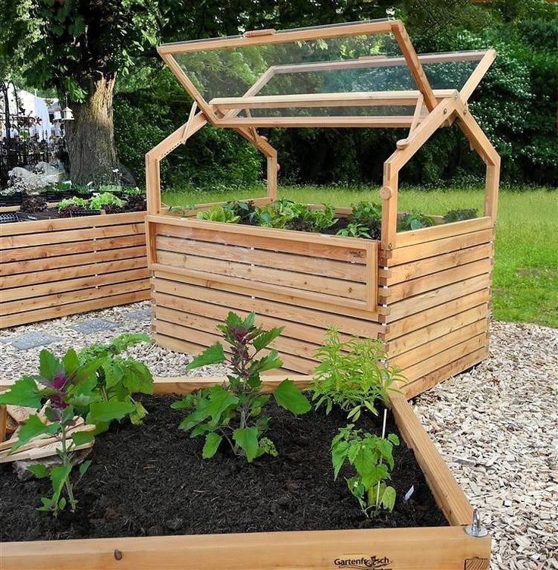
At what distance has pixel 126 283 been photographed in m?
7.21

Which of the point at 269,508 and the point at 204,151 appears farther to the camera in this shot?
the point at 204,151

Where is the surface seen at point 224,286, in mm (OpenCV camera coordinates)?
(-419, 14, 5250)

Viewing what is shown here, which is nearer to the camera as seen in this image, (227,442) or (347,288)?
(227,442)

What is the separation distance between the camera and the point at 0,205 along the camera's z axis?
740 cm

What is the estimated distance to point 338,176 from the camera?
60.1 feet

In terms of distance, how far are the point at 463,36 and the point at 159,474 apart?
59.8 feet

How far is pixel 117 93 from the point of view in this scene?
1589cm

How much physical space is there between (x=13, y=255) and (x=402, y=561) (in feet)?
17.9

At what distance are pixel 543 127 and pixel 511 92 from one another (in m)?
1.44

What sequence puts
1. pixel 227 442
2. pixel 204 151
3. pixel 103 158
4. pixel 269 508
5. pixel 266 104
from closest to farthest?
pixel 269 508 < pixel 227 442 < pixel 266 104 < pixel 103 158 < pixel 204 151

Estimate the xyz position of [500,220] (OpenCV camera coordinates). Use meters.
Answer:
(3.61, -1.04, 11.20)

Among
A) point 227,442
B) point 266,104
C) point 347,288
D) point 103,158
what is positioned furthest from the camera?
point 103,158

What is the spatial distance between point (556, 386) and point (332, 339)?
269 cm

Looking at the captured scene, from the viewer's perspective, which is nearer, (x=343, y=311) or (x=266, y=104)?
(x=343, y=311)

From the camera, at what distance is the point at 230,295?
5.21 metres

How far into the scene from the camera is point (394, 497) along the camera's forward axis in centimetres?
202

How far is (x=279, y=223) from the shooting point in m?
5.11

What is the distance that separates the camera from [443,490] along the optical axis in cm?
203

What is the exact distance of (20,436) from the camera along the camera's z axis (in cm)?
190

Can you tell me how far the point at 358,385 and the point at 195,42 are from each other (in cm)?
332

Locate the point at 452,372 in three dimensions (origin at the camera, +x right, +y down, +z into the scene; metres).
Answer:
(1.29, 0.65, 5.09)

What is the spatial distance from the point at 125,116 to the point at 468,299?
1230 centimetres
